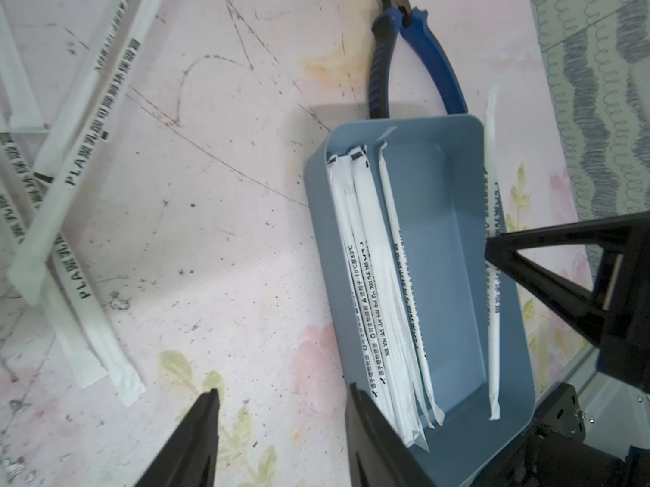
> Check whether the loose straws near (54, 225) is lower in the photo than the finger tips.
No.
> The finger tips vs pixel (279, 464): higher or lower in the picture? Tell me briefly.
In the picture, the finger tips appear higher than pixel (279, 464).
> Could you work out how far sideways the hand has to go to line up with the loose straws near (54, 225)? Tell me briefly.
About 129 mm left.
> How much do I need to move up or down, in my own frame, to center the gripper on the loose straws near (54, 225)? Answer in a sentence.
You need 24 mm up.
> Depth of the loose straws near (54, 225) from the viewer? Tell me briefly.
Close to 163 mm.
